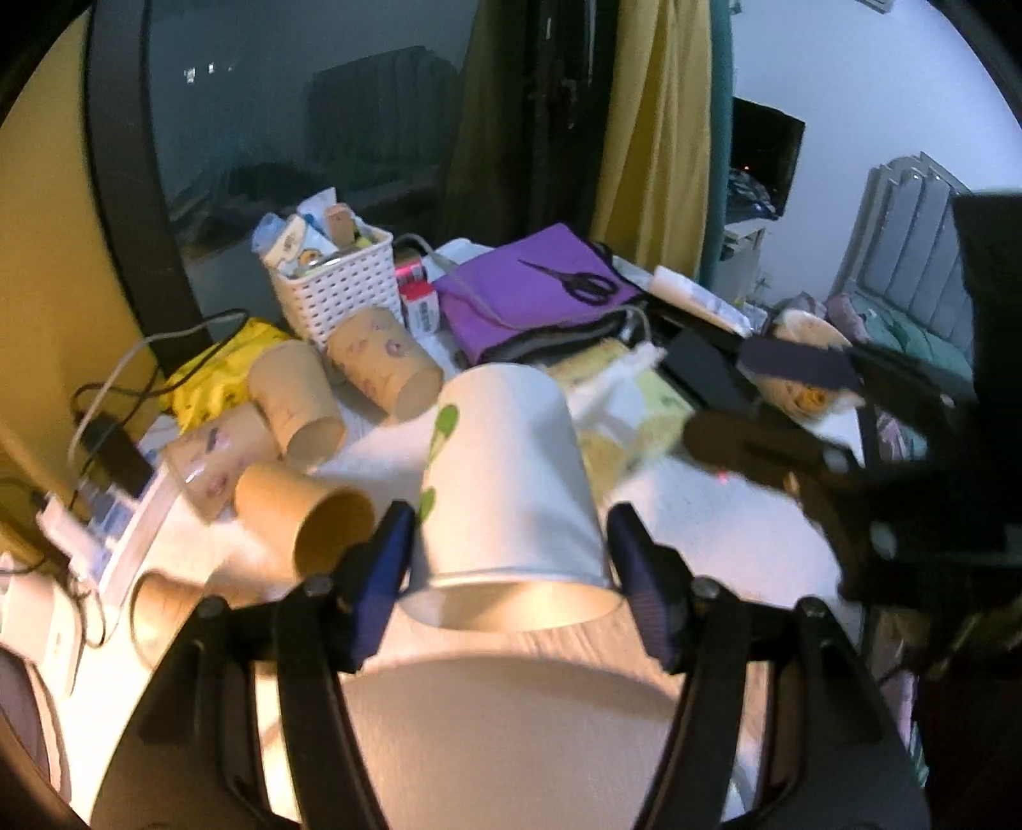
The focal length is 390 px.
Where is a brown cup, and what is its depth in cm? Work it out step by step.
Location: (381, 358)
Edge pixels: (359, 389), (413, 338)
Size in pixels = sqrt((413 - 359)**2 + (389 - 338)**2) = 74 px
True size ~ 5.7 cm
Distance from the camera = focal length * true size / size in pixels = 390 * 5.7 / 74 = 30.0 cm
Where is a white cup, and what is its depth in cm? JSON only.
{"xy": [512, 554], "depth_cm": 9.0}
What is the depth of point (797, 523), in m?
0.243
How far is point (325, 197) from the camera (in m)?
0.285
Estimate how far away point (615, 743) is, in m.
0.150
